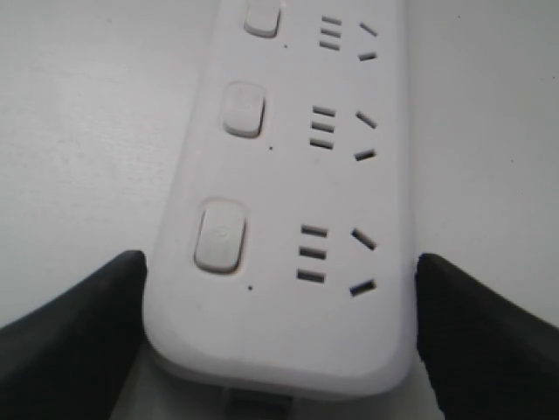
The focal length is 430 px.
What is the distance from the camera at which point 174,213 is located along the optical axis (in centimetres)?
10.1

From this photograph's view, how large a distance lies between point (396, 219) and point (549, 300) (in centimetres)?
7.1

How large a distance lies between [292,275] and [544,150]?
0.416 feet

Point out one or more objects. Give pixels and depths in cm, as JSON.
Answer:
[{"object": "strip", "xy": [287, 332], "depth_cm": 9.3}]

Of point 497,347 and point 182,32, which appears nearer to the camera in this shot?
point 497,347

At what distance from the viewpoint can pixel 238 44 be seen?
0.126 meters

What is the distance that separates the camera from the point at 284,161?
0.363 feet

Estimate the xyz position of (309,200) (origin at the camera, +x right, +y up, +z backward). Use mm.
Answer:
(8, -3, -107)

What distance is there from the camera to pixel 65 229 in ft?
0.410

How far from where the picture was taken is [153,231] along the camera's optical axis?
5.11 inches

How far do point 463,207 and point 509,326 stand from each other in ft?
0.248

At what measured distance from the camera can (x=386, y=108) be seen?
0.126m

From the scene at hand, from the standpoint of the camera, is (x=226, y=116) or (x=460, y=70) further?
(x=460, y=70)

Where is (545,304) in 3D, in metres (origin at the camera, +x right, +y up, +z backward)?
(0.087, -0.037, -0.141)

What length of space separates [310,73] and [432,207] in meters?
0.063

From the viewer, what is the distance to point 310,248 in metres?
0.102

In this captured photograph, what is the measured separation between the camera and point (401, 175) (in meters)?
0.117
